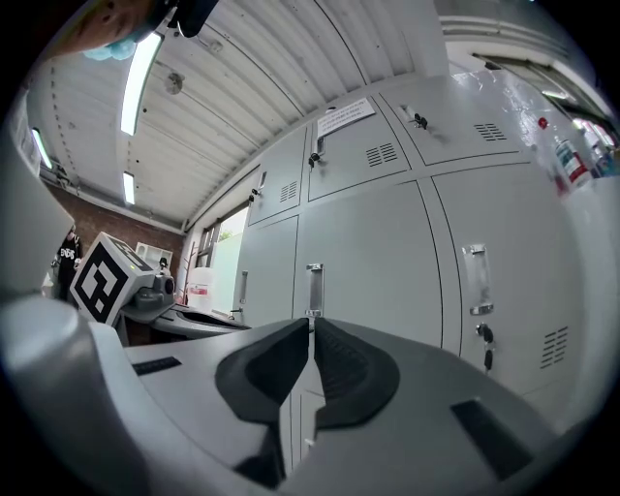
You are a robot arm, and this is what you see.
Prompt: Compute the depth of the spot at pixel (289, 234) in camera coordinates. Answer in metres. Leave out the unit.
Response: 0.394

Prompt: Check which of the spot at pixel (347, 248) and the spot at pixel (191, 175) is farther from the camera.
Response: spot at pixel (191, 175)

Prompt: What margin of depth does the spot at pixel (316, 269) have over the spot at pixel (233, 323), in metres? Leave out the unit.
Response: 0.164

Prompt: Based on this photo, what's the distance between the spot at pixel (289, 234) and the spot at pixel (316, 269), in metres? Leave out the unit.
Response: 0.134

Prompt: Along the viewing direction, how far away is the spot at pixel (226, 279), in metres? Leave out the unit.
Response: 2.018

Prompt: how far apart the spot at pixel (226, 279) and the spot at pixel (262, 160)
Answer in metres. Leave out the unit.
Response: 1.941

Prompt: How far back from the lens is the spot at pixel (262, 160), in metres? Leave out the unit.
Response: 0.671

